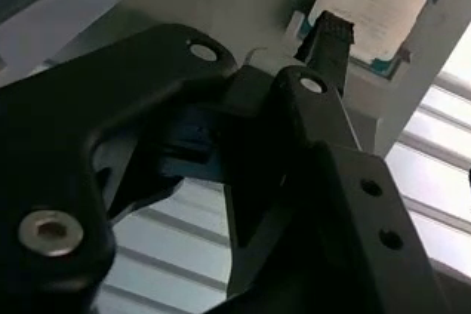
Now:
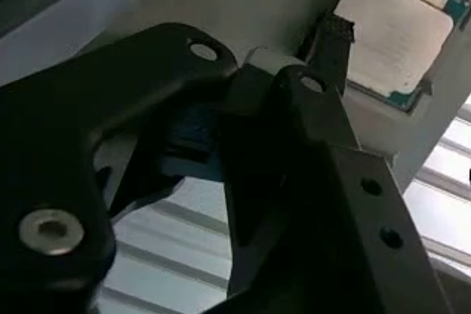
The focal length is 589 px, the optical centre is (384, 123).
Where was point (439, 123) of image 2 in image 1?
[417, 90]
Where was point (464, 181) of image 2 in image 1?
[443, 147]
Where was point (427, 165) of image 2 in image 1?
[407, 129]
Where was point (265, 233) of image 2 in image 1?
on the gripper
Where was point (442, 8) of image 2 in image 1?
out of view
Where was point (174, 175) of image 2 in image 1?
on the gripper
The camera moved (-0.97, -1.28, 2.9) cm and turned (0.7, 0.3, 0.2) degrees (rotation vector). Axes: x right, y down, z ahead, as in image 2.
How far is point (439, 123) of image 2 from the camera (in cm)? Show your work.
Match in image 1: (417, 90)
Lens distortion: small
Without the rotation = (417, 90) rotated by (-0.7, -0.3, -0.2) degrees = (414, 97)
Parallax in y = 97 − 123 = -26 px
Pixels from centre = 97 − 123 = -26 px
Depth = (focal length × move down − pixels from centre × move ahead) / parallax = (589 × (-1.28) − (-26) × 2.9) / (-26) = (-753.92 − (-75.4)) / (-26) = -678.52 / (-26) = 26.1 cm
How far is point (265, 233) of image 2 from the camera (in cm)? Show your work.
Match in image 1: it moves with the camera, so can't triangulate
Estimated depth ≈ 10.0 cm
